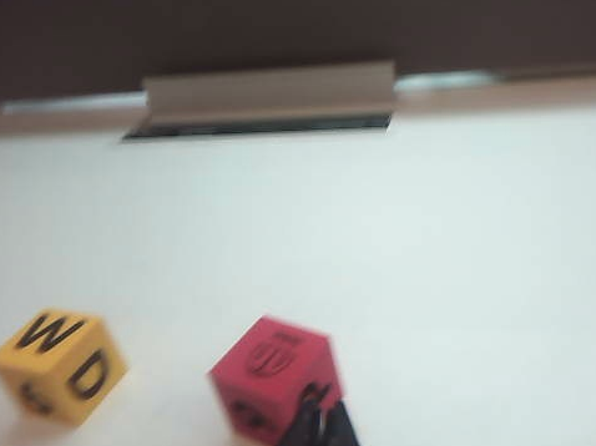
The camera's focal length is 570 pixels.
Which one is the hand closer to, the yellow block seen at column 60, row 364 or the red block seen at column 278, row 364? Answer in a sentence.
Checking the yellow block seen at column 60, row 364 against the red block seen at column 278, row 364, the one nearer my gripper is the red block.
